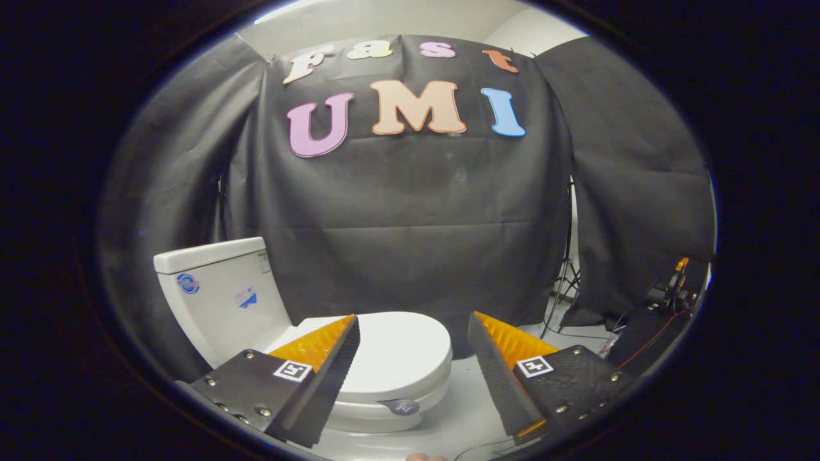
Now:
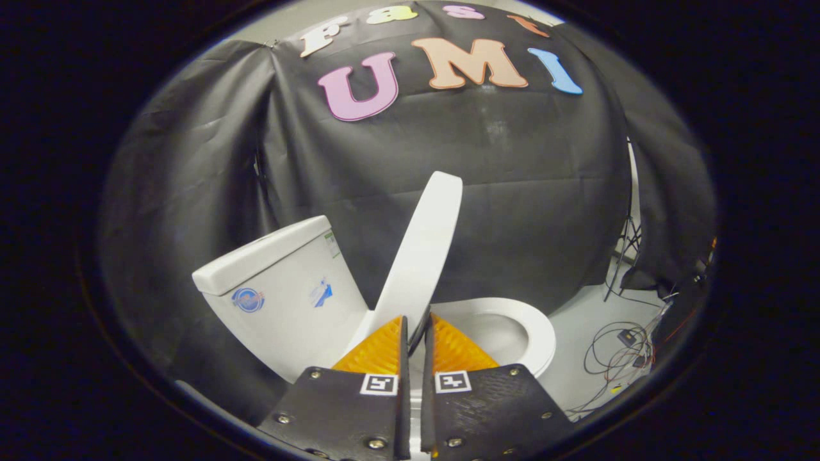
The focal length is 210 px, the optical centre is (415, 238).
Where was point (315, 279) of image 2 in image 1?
[243, 285]
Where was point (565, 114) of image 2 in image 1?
[498, 159]
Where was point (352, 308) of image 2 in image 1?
[275, 320]
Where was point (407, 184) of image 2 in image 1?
[338, 221]
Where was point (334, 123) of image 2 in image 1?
[290, 157]
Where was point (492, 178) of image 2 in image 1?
[413, 222]
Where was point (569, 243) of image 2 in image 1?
[490, 283]
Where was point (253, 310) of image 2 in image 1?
[190, 292]
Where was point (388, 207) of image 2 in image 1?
[321, 240]
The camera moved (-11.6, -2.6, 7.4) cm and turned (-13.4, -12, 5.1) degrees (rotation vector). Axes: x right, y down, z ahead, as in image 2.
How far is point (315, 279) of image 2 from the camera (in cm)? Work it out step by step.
Same point in image 1: (243, 285)
Lens distortion: too large to triangulate
Estimated depth ≈ 39.0 cm
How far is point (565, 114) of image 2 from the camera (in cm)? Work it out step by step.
Same point in image 1: (498, 159)
Lens distortion: too large to triangulate
Estimated depth ≈ 47.1 cm
